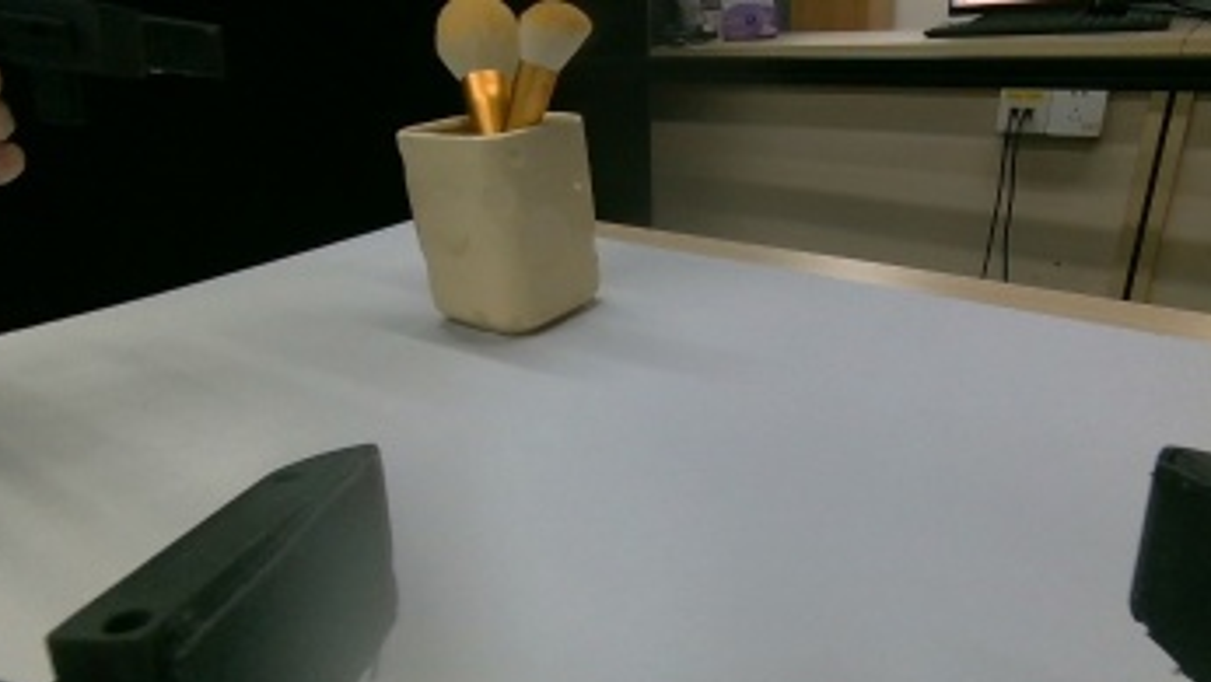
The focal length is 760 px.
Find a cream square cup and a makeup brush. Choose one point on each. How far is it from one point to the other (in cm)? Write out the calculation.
Cream square cup: at (498, 187), depth ≈ 38.4 cm
Makeup brush: at (547, 47), depth ≈ 38.7 cm
Offset across the image ≈ 7.7 cm
Depth offset = 38.7 − 38.4 = 0.3 cm
Straight-line distance = √(offset across the image² + depth offset²) = √(7.7² + 0.3²) = 7.7 cm
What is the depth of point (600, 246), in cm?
57.6
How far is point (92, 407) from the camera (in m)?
0.378
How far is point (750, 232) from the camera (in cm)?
170.9
